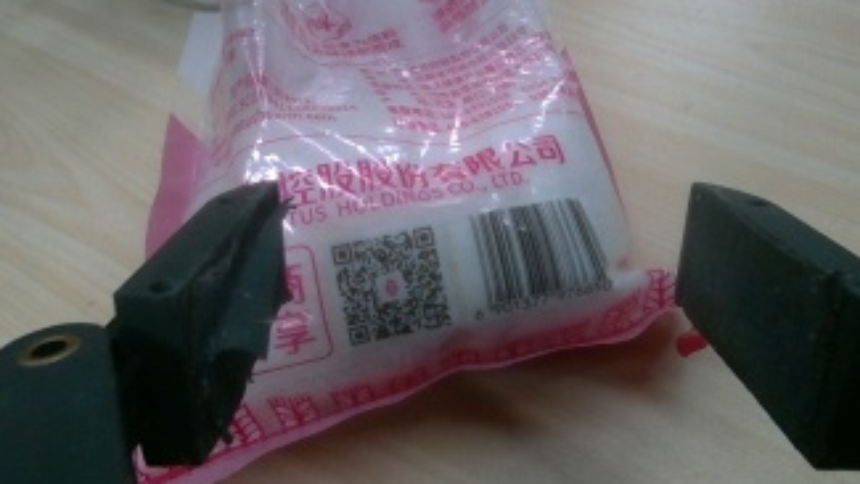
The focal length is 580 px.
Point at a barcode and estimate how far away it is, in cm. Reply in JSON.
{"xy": [535, 239], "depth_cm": 12.2}
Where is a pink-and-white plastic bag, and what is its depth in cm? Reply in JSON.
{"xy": [395, 99], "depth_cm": 15.0}
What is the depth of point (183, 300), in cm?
6.4
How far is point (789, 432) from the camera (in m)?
0.074
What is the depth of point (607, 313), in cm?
12.9
